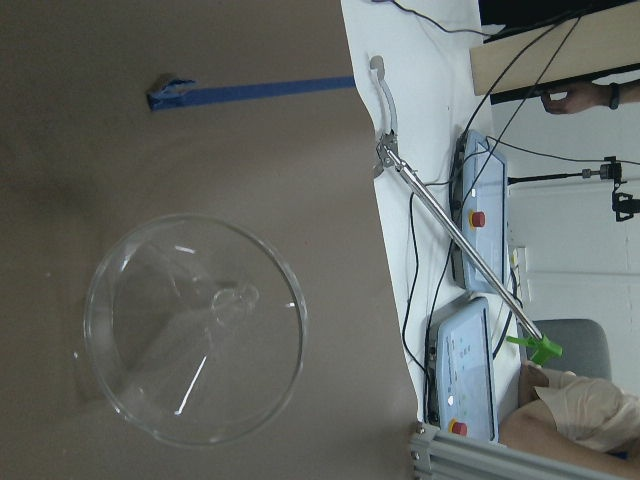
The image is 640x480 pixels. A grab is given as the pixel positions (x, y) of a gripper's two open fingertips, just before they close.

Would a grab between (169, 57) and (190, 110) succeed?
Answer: Yes

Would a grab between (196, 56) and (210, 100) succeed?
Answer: No

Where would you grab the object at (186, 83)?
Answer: [[166, 62], [183, 108]]

